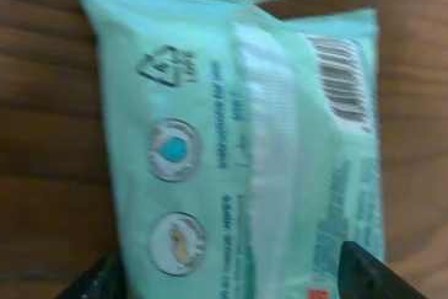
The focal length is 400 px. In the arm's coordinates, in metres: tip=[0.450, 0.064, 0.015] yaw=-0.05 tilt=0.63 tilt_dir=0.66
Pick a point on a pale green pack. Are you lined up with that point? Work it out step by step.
Pale green pack: pixel (241, 87)
Spot straight below the gripper: (221, 282)
Gap right in the picture: about 0.000 m
Gap up in the picture: about 0.046 m
Picture right, in the arm's axes = (cos(yaw), sin(yaw)) = (cos(-0.05), sin(-0.05)) = (0.999, -0.050)
Picture up, in the arm's axes = (-sin(yaw), cos(yaw)) = (0.050, 0.999)
Move = gap right * picture right + gap up * picture up = 0.000 * (0.999, -0.050) + 0.046 * (0.050, 0.999) = (0.002, 0.046) m
Goal = tip + move = (0.450, 0.064) + (0.002, 0.046) = (0.452, 0.110) m
Distance to move = sqrt(0.002^2 + 0.046^2) = 0.046 m
Lined up (within 0.02 m)? 0.046 >= 0.02, so no
